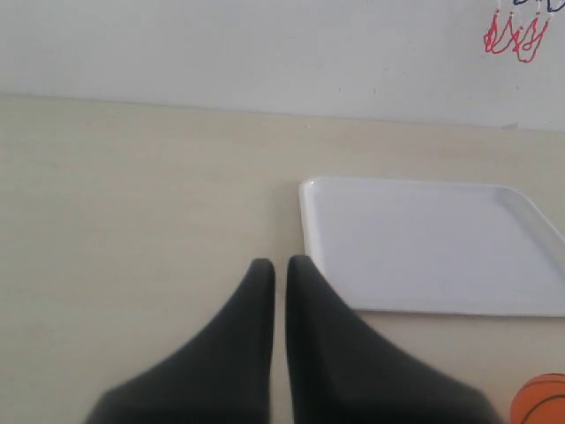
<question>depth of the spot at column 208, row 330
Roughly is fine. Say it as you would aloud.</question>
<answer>Eight centimetres.</answer>
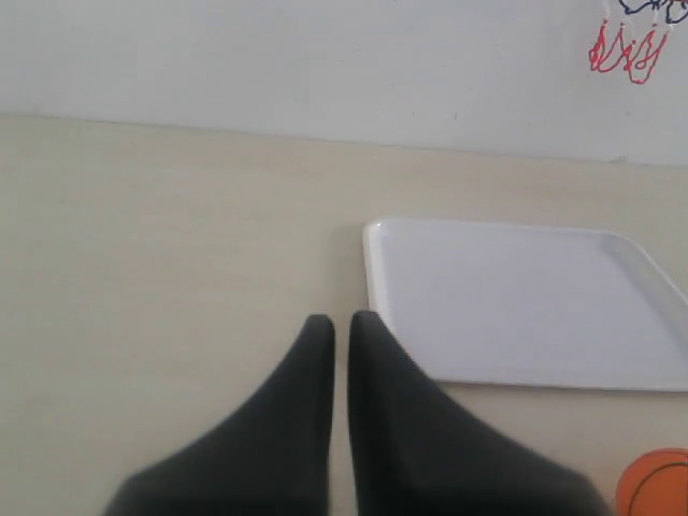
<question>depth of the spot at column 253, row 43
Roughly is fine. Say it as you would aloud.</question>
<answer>Sixty-two centimetres.</answer>
